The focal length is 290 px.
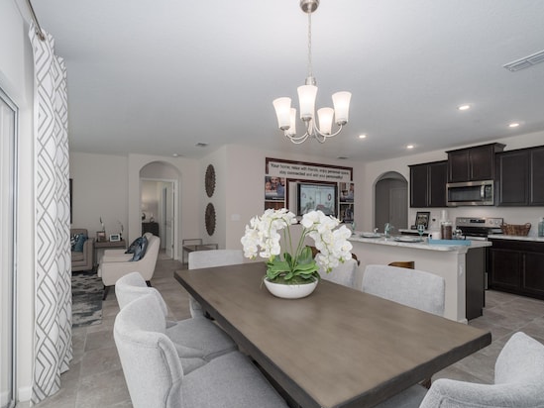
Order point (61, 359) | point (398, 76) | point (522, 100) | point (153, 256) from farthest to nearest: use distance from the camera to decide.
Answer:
point (153, 256), point (522, 100), point (398, 76), point (61, 359)

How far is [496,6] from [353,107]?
5.83 feet

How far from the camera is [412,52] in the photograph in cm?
225

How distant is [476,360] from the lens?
241cm

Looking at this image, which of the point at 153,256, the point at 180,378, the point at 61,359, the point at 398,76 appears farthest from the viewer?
the point at 153,256

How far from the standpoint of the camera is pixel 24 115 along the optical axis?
1954 millimetres

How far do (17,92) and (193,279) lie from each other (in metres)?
1.58

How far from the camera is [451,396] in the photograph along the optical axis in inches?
23.5

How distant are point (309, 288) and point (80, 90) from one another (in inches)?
121

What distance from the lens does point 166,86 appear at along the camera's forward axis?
2900 mm

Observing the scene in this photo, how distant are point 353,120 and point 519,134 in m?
2.88

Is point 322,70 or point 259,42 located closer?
point 259,42

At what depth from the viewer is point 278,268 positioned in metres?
1.61

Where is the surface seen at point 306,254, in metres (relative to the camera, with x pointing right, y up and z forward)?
(0.20, -0.29, 1.67)

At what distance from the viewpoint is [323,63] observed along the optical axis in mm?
2421

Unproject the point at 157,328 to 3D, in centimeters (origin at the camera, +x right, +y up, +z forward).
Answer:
(-49, -53, 124)

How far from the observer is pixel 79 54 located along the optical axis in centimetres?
232

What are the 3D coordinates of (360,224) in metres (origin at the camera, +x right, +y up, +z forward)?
(2.19, -0.50, 7.22)

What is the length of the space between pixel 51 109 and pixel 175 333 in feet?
5.54

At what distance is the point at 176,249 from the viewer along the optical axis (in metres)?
7.08

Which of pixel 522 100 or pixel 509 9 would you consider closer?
pixel 509 9

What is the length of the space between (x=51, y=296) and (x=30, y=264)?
0.25 metres

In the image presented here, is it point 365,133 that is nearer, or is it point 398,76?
point 398,76
